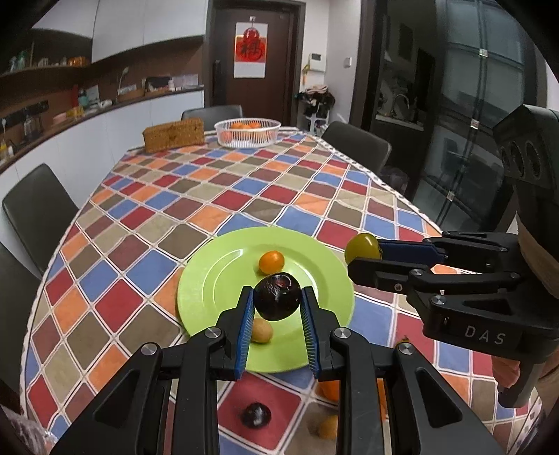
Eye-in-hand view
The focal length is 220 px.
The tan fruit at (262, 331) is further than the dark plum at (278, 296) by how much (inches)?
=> 3.7 inches
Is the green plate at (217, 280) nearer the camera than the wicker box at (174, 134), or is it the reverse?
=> the green plate
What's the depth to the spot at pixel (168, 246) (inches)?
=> 12.6 inches
